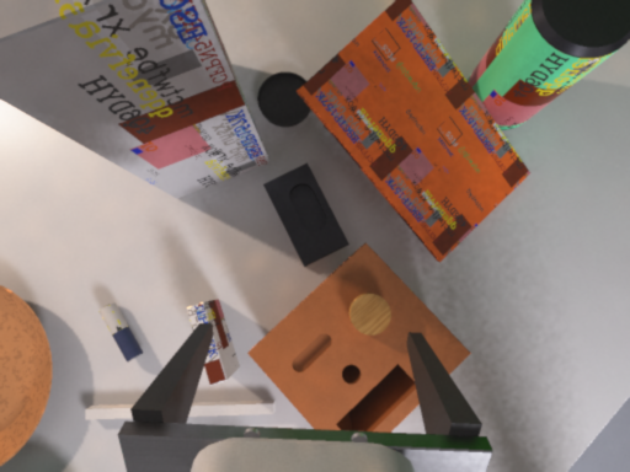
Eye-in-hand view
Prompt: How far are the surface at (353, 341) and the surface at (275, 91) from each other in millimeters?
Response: Roughly 237 millimeters.

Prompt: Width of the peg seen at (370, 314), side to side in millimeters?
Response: Roughly 26 millimeters.

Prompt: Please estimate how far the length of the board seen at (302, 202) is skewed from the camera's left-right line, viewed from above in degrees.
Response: Roughly 63°.

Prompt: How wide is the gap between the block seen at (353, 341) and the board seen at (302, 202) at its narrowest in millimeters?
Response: Roughly 8 millimeters.

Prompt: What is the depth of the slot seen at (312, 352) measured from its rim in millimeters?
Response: Roughly 3 millimeters.

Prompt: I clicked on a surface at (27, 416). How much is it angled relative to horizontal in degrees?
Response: Roughly 29°.

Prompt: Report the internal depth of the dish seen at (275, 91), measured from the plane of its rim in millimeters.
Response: Roughly 6 millimeters.

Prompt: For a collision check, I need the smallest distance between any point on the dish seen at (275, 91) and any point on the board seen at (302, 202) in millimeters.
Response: Roughly 39 millimeters.

